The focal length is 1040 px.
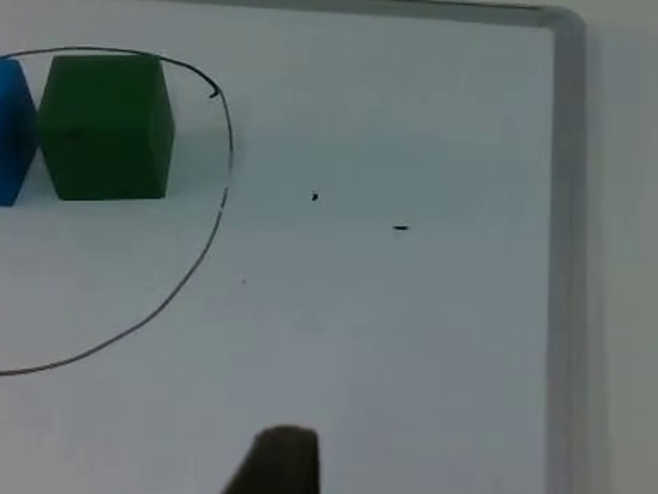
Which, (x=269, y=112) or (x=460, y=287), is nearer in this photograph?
(x=460, y=287)

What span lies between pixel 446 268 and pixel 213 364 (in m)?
0.111

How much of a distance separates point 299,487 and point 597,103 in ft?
1.502

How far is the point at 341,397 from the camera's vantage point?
423mm

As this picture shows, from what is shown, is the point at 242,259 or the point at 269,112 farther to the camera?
the point at 269,112

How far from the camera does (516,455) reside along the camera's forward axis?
1.325 ft

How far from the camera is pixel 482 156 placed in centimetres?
50.4

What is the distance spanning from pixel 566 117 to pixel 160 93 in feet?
0.657

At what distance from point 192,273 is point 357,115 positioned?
124 mm

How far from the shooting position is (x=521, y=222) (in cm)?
47.8

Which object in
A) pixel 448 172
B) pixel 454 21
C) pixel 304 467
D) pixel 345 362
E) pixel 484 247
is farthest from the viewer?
pixel 454 21

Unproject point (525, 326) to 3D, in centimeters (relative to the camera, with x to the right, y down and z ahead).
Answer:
(8.3, 3.4, 44.1)

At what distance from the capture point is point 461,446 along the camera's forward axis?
1.336ft

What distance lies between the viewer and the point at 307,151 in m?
0.512

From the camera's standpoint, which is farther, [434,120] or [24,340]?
[434,120]

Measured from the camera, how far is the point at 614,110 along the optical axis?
1.715 ft

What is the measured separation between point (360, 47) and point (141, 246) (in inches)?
6.67

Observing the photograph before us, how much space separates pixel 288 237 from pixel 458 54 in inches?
5.97

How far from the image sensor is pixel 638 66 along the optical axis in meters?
0.543

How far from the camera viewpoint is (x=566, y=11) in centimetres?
57.0

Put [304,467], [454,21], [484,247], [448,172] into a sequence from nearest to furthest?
[304,467] < [484,247] < [448,172] < [454,21]

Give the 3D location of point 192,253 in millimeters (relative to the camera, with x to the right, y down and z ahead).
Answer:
(-62, 3, 475)

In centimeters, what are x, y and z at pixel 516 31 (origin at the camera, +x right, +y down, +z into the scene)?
(10.2, -11.7, 56.2)
